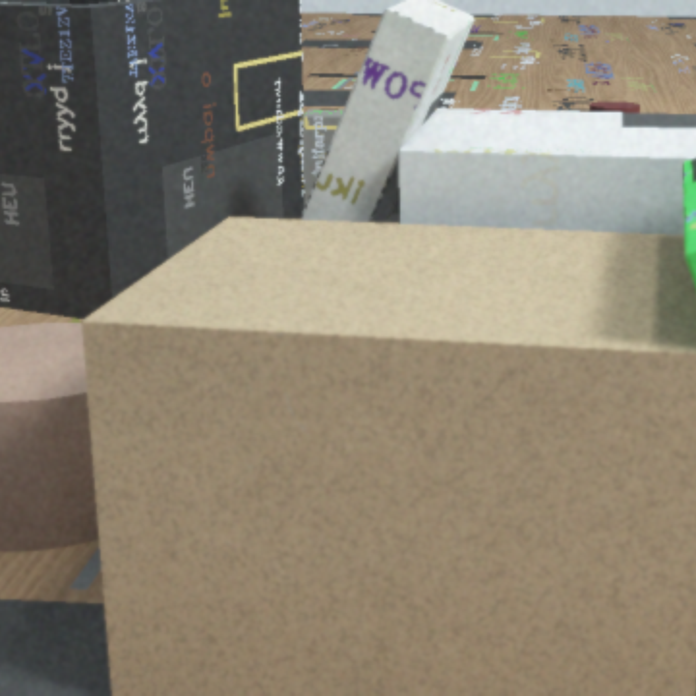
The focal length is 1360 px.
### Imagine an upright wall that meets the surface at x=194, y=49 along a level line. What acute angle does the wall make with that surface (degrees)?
about 0 degrees

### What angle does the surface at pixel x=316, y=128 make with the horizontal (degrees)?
about 90 degrees

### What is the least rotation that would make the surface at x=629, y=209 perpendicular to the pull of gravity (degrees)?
about 90 degrees

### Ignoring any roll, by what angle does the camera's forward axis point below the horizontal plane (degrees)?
about 18 degrees

